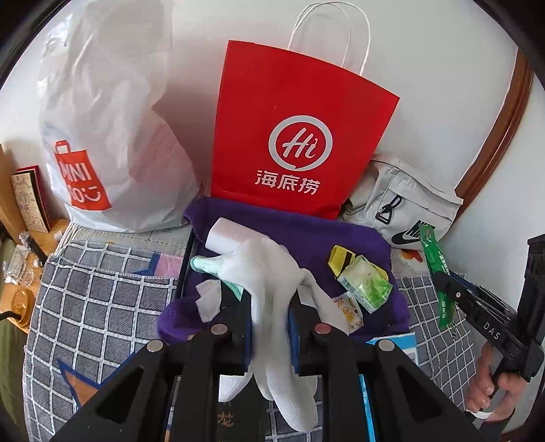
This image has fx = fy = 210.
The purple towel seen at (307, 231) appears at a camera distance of 357 mm.
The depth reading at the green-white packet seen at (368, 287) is 263 mm.
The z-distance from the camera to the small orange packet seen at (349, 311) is 285 mm.
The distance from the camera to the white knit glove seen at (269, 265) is 119 mm.
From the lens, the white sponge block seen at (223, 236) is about 269 mm away.
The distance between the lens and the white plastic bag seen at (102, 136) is 136 mm.
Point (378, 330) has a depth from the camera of 264 mm.
